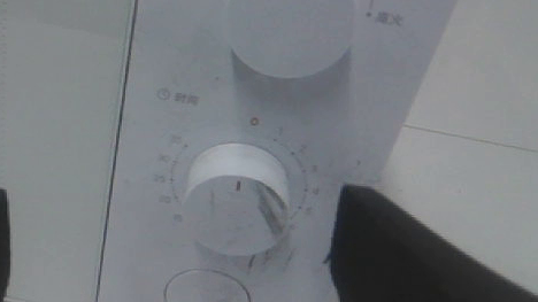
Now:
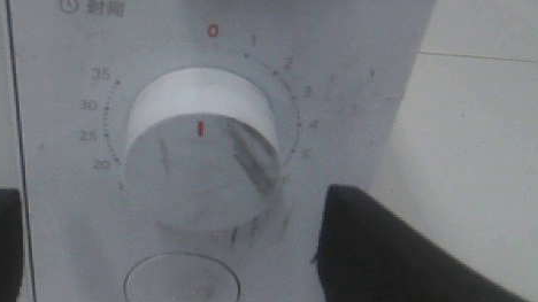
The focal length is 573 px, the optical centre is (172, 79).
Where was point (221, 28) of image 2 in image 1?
[260, 120]
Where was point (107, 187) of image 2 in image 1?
[166, 216]
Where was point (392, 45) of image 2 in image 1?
[372, 146]
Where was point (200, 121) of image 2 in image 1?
[239, 180]
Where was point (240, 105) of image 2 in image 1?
[267, 173]
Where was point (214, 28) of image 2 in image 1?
[255, 120]
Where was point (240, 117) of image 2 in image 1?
[265, 182]
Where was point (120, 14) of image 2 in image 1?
[195, 104]
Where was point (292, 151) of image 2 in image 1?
[299, 207]
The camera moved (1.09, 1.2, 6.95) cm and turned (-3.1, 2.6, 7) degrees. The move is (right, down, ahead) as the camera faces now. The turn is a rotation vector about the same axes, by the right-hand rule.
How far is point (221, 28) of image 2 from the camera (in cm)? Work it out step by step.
Match in image 1: (260, 120)
Lens distortion: small
With the camera's turn undone = (260, 120) rotated by (3.1, -2.6, -7) degrees = (236, 79)
Shift in y = 79 - 28 = 51 px
Pixels from centre = 79 - 79 = 0 px
Depth = (focal length * move down - pixels from centre * move ahead) / shift = (573 * 1.2 - 0 * 6.95) / 51 = (687.6 - 0) / 51 = 687.6 / 51 = 13.5 cm
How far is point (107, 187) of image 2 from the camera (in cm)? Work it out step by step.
Match in image 1: (166, 216)
Lens distortion: small
With the camera's turn undone = (166, 216) rotated by (3.1, -2.6, -7) degrees = (155, 185)
Shift in x = 155 - 107 = 48 px
Pixels from centre = 155 - 172 = -17 px
Depth = (focal length * move right - pixels from centre * move ahead) / shift = (573 * 1.09 - (-17) * 6.95) / 48 = (624.57 - (-118.15)) / 48 = 742.72 / 48 = 15.5 cm
